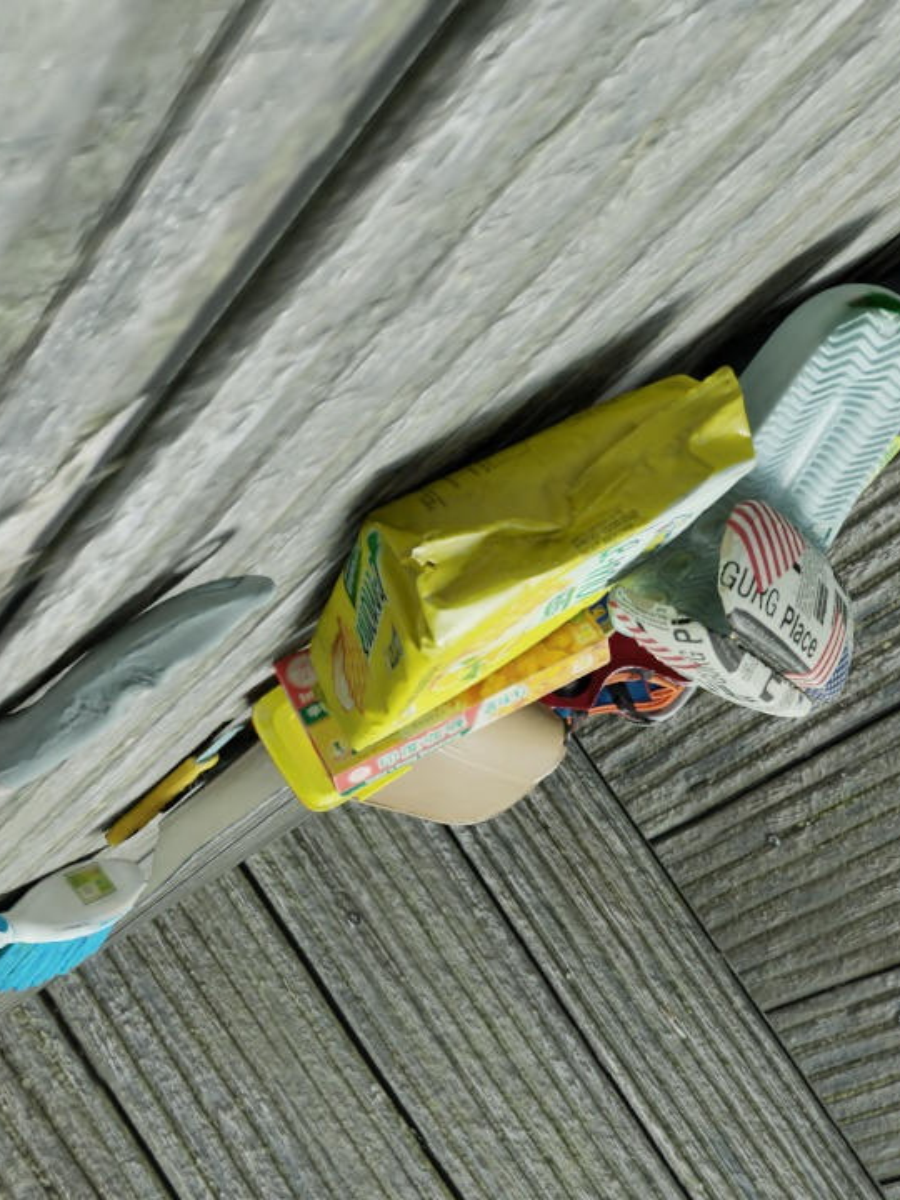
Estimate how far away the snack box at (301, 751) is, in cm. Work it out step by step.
Edges: (253, 706), (380, 789)
Actual span ≈ 8.6 cm
Apparent span = √((380 - 253)² + (789 - 706)²) = 152 px
Focal length ≈ 1530 px
Distance = focal length · actual span / apparent span = 1530 · 8.6 / 152 = 86.6 cm
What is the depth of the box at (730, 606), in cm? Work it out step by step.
Edges: (663, 547), (840, 690)
Actual span ≈ 10.9 cm
Apparent span = √((840 - 663)² + (690 - 547)²) = 228 px
Distance = focal length · actual span / apparent span = 1530 · 10.9 / 228 = 73.1 cm
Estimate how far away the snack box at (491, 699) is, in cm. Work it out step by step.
Edges: (285, 781), (603, 604)
Actual span ≈ 18.7 cm
Apparent span = √((603 - 285)² + (781 - 604)²) = 364 px
Distance = focal length · actual span / apparent span = 1530 · 18.7 / 364 = 78.6 cm
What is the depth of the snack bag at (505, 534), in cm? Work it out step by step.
Edges: (313, 672), (744, 404)
Actual span ≈ 21.8 cm
Apparent span = √((744 - 313)² + (672 - 404)²) = 508 px
Distance = focal length · actual span / apparent span = 1530 · 21.8 / 508 = 65.7 cm
